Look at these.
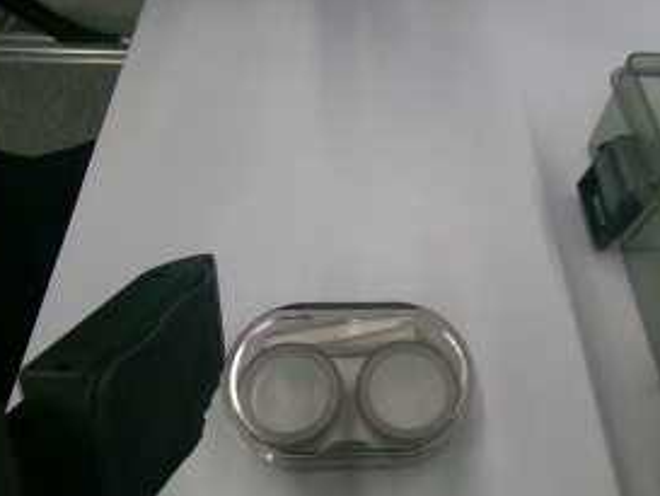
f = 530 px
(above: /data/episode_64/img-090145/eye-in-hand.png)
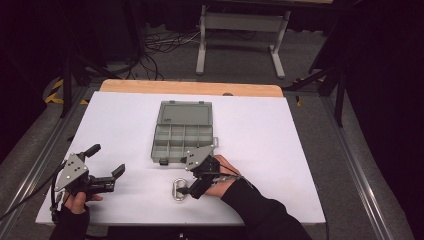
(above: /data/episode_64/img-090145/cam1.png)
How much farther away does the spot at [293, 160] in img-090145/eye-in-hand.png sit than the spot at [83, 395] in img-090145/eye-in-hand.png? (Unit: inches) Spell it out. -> five inches
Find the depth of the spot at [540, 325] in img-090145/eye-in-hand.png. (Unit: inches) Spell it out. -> six inches
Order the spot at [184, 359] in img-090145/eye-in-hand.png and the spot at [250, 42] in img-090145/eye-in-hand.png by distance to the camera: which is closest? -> the spot at [184, 359] in img-090145/eye-in-hand.png
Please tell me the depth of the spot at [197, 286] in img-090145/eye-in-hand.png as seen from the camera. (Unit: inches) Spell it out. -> three inches
